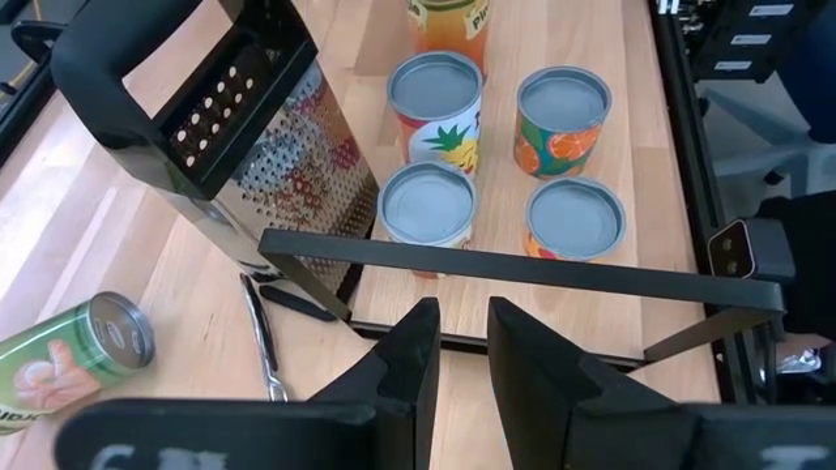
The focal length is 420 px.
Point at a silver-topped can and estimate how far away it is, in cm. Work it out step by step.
Pixel: (427, 193)
Endpoints: (378, 197), (474, 208)
Apparent size = √((474 − 378)² + (208 − 197)²) = 97 px
Real size ≈ 6.3 cm
Depth = focal length × real size ÷ apparent size = 420 × 6.3 ÷ 97 = 27.3 cm
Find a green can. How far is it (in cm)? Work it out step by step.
Pixel: (82, 350)
Endpoints: (46, 321), (83, 396)
Apparent size = √((83 − 46)² + (396 − 321)²) = 84 px
Real size ≈ 6.0 cm
Depth = focal length × real size ÷ apparent size = 420 × 6.0 ÷ 84 = 30.0 cm
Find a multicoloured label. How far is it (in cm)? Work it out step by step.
Pixel: (550, 154)
Endpoints: (515, 143), (590, 153)
Apparent size = √((590 − 515)² + (153 − 143)²) = 76 px
Real size ≈ 5.5 cm
Depth = focal length × real size ÷ apparent size = 420 × 5.5 ÷ 76 = 30.4 cm
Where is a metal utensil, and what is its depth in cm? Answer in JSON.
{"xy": [268, 357], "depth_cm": 33.0}
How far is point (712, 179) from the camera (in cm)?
37.0
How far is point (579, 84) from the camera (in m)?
0.311
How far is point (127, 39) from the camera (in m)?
0.155
